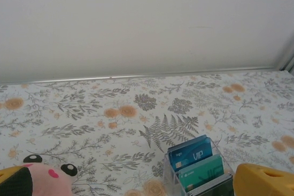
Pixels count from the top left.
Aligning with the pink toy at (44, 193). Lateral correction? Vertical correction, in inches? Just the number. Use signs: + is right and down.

(-4.3, 6.0)

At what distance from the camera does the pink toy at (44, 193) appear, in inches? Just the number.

10.4

